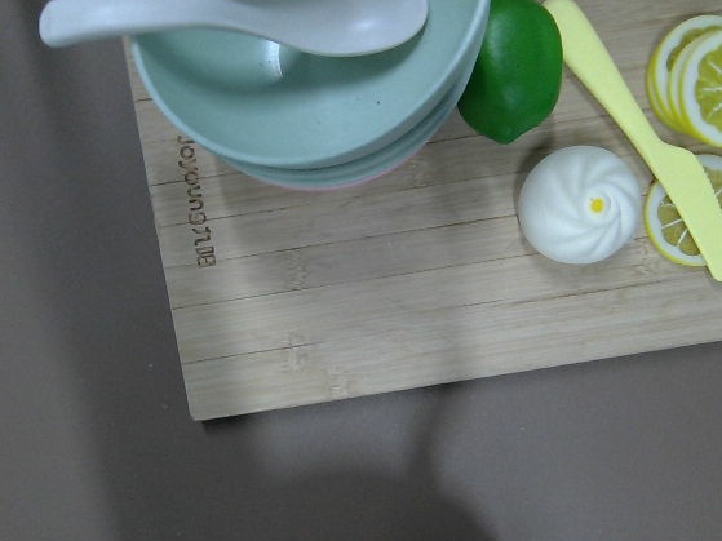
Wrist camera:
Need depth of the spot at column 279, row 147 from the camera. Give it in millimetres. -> 240
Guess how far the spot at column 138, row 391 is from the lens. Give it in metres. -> 0.342
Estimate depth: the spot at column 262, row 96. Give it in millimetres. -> 257
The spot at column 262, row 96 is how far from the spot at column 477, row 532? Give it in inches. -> 10.7
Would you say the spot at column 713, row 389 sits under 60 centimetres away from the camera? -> Yes.
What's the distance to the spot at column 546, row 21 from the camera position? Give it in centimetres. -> 27.3
